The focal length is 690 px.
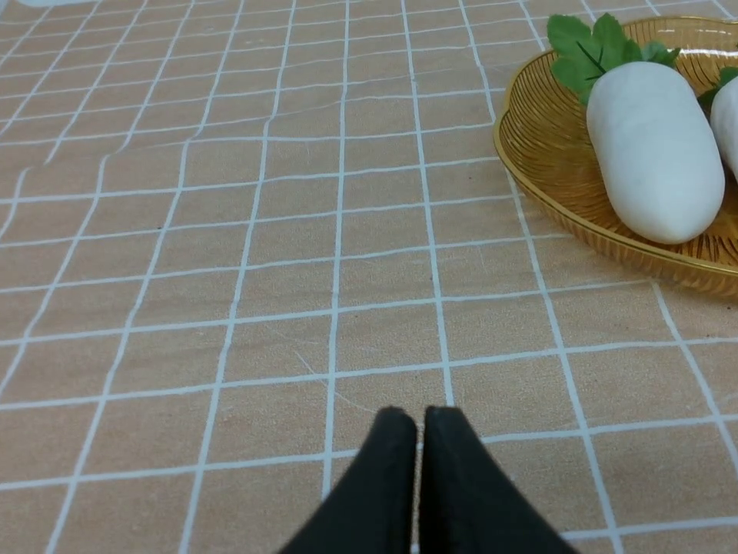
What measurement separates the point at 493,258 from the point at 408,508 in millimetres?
249

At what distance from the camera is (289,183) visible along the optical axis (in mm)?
403

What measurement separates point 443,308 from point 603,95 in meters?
0.14

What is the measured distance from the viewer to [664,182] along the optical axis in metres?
0.29

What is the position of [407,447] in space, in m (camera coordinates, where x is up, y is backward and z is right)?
(-0.024, -0.099, 0.005)

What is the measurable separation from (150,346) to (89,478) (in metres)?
0.07

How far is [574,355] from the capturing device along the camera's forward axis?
0.910 feet

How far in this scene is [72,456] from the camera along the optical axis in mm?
267

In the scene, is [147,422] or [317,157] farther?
[317,157]

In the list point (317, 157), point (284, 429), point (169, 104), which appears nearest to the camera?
point (284, 429)

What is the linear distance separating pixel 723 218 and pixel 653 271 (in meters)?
0.07

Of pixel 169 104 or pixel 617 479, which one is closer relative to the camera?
pixel 617 479

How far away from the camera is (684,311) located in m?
0.29

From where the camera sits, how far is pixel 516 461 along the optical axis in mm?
244

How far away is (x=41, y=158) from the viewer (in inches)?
17.90

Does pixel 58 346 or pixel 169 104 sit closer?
pixel 58 346

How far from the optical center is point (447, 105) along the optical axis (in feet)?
1.47

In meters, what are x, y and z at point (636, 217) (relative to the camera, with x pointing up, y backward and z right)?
(0.026, -0.301, 0.118)

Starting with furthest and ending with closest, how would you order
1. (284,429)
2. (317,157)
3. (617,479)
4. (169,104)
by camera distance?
(169,104), (317,157), (284,429), (617,479)

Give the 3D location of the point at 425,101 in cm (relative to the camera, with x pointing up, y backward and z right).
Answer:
(11.5, -45.6, 3.7)

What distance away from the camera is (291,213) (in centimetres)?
38.0

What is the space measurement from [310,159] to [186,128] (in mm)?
101

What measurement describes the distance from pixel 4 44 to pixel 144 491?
0.51 meters
